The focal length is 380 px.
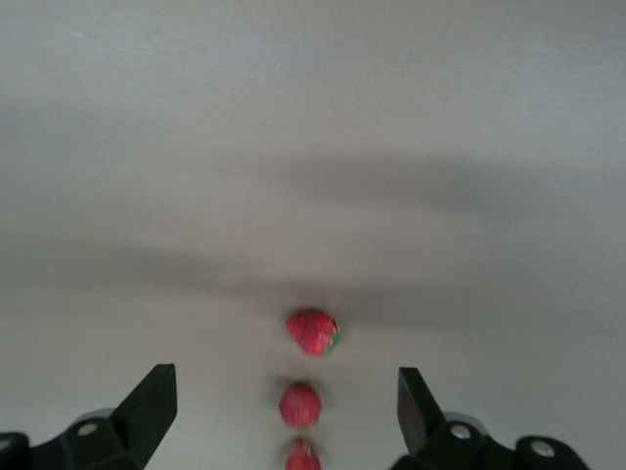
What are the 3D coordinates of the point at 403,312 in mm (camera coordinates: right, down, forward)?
(65, 57, 281)

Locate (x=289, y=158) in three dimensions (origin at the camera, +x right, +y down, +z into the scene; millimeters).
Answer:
(-17, -50, 244)

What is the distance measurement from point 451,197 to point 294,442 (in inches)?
9.29

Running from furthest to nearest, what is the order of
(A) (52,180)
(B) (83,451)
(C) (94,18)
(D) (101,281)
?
(D) (101,281)
(A) (52,180)
(C) (94,18)
(B) (83,451)

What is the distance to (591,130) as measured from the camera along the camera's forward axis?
24.2 cm

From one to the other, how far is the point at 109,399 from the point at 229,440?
0.336 feet

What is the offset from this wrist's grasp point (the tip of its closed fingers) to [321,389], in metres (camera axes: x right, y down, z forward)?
(0.015, 0.062, 0.138)

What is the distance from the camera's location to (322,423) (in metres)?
0.312

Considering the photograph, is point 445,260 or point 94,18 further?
point 445,260

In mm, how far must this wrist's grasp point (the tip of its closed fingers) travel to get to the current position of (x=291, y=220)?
117

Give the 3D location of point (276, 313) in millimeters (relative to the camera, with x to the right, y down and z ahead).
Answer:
(-29, 57, 279)

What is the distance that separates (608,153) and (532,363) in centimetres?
16.5

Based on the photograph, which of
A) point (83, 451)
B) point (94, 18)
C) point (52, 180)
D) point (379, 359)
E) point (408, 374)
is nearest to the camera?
point (83, 451)

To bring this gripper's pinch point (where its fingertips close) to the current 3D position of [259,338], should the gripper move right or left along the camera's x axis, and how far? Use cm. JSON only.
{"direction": "left", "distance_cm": 3.1}

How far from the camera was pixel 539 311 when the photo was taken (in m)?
0.284

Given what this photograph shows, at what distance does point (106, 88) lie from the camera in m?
0.228

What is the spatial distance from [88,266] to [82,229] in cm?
2.7

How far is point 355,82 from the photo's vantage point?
0.755 feet

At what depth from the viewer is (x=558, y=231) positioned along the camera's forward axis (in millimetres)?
264

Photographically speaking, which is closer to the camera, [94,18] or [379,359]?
[94,18]

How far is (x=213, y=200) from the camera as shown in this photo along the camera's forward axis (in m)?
0.251

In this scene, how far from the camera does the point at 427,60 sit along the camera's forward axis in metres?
0.227

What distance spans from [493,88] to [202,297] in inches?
9.38

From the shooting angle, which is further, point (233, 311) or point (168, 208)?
point (233, 311)

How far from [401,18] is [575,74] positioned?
11.5 centimetres

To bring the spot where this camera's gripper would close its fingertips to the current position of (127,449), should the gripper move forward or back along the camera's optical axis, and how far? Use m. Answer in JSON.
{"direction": "back", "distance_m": 0.053}

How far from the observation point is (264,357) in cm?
29.1
